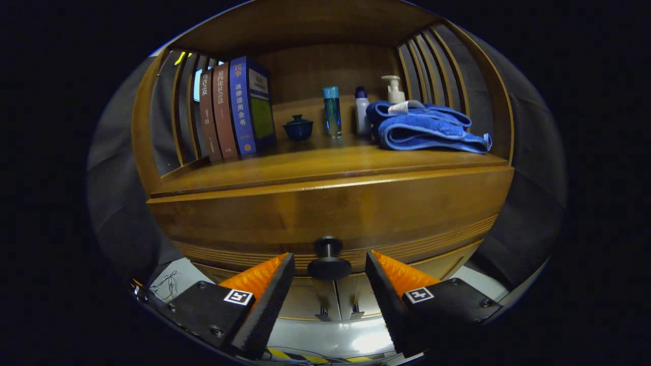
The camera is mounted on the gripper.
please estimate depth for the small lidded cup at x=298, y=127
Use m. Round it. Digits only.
0.34

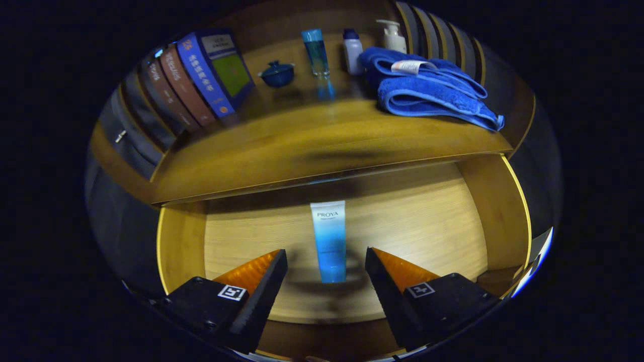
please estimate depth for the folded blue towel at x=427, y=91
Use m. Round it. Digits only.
0.13

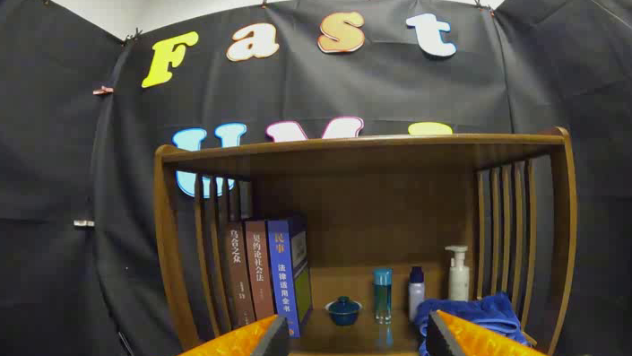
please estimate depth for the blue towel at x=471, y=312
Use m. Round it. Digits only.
0.40

